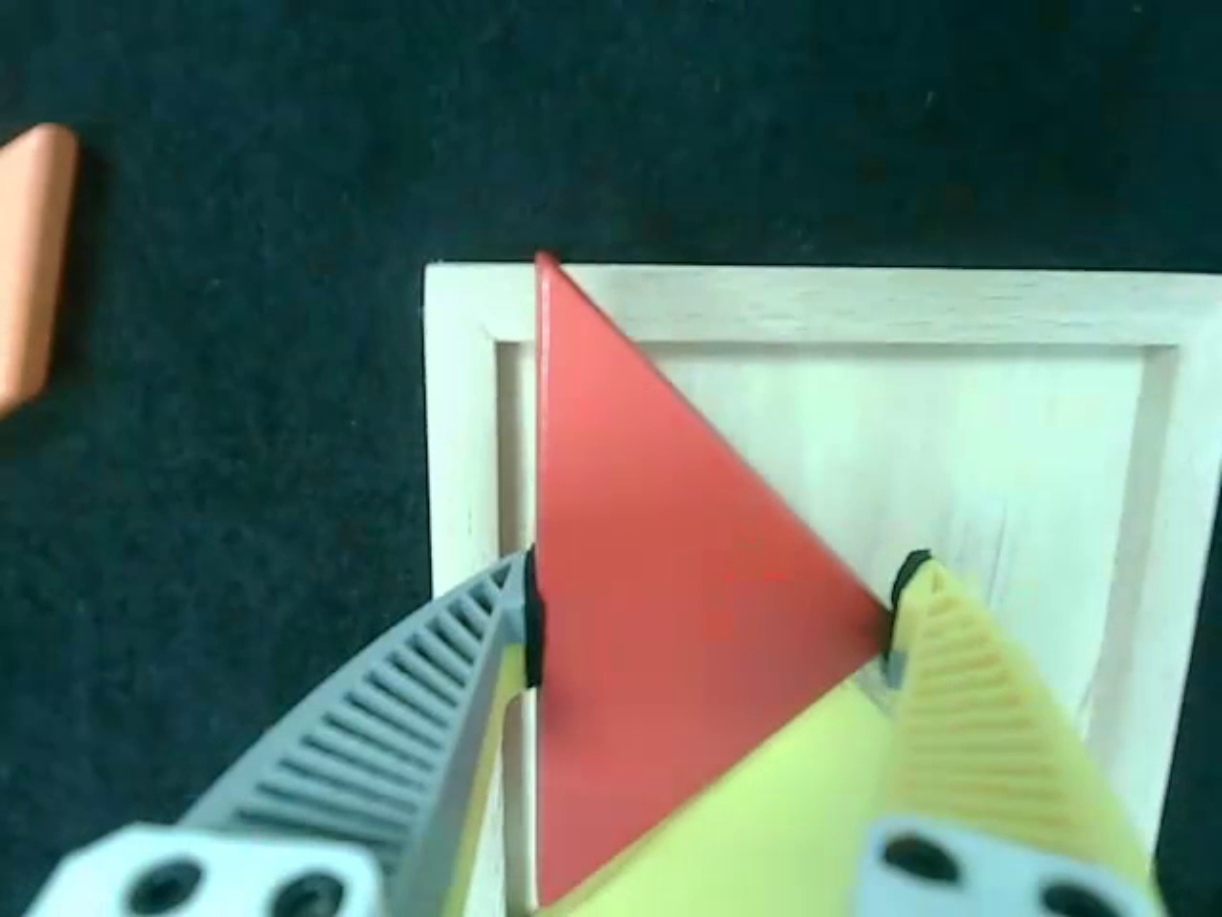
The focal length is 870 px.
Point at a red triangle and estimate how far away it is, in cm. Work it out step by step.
Position in the image: (701, 616)
Opposite edges: (539, 579), (854, 577)
Size in pixels = √((854 - 539)² + (579 - 577)²) = 315 px
Physical size ≈ 4.2 cm
Distance from the camera = focal length × physical size / size in pixels = 870 × 4.2 / 315 = 11.6 cm
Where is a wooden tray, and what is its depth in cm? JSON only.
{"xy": [1012, 421], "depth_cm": 13.5}
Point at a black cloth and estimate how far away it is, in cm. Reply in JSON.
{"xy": [214, 507], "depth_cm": 13.1}
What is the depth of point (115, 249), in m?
0.123
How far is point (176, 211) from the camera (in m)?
0.123
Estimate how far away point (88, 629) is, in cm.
13.3
